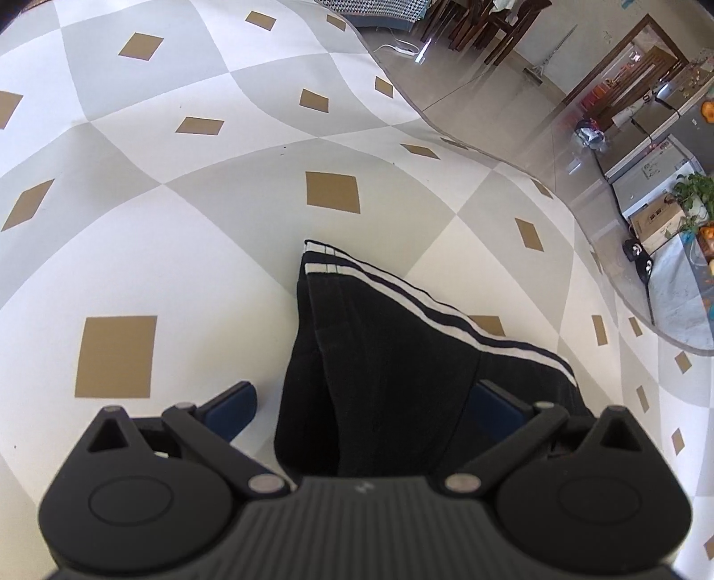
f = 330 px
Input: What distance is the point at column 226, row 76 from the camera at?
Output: About 12.5 inches.
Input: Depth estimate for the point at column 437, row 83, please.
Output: Its depth is about 49.0 inches.
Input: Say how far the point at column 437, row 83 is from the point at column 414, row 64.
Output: That's roughly 6.2 inches.
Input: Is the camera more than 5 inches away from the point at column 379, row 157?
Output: Yes.
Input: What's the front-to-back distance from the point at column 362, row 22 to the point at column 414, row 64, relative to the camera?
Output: It's 6.9 inches deeper.
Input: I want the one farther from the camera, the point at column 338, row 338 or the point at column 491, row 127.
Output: The more distant is the point at column 491, row 127.
